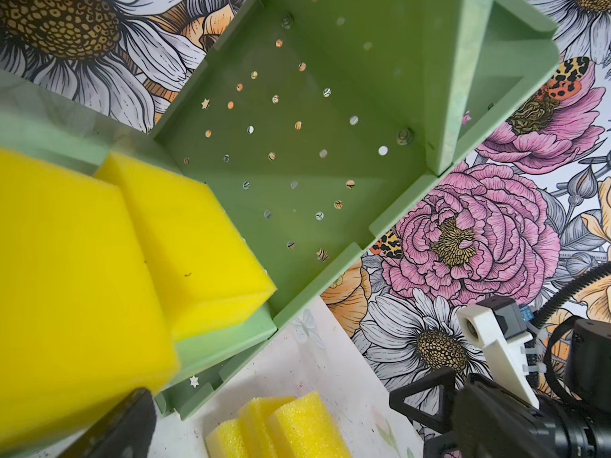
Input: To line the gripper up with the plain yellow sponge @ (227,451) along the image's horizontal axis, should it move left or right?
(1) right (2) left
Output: 2
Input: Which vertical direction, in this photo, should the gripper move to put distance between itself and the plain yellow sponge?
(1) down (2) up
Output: 2
